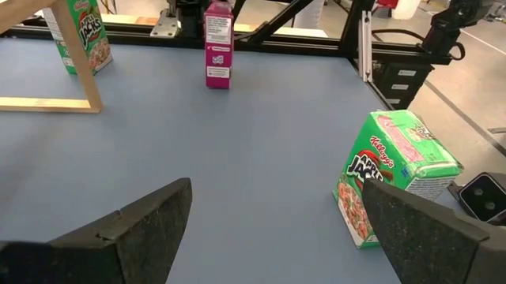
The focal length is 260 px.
Prompt: Suppose someone pokes the green cereal box at 399,156 so it slides right in the picture; does it go toward the centre or away from the centre of the frame?
Response: Away from the centre

Prompt: Counting pixel columns from the left edge, does the green cereal box at 399,156 come after the middle column?
Response: Yes

